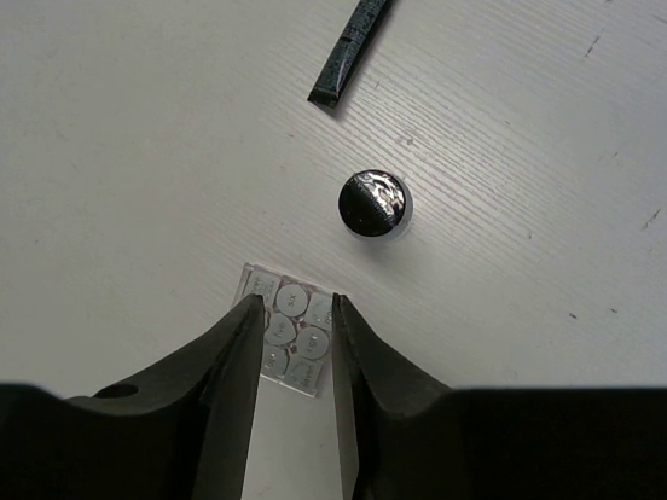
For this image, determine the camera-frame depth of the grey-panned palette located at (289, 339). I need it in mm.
about 298 mm

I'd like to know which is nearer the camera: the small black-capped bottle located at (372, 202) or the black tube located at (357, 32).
the small black-capped bottle

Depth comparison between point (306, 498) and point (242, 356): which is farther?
point (306, 498)

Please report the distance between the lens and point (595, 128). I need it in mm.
about 274 mm

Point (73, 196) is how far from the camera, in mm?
about 330 mm

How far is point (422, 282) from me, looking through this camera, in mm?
about 290 mm

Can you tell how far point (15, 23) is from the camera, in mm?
about 338 mm

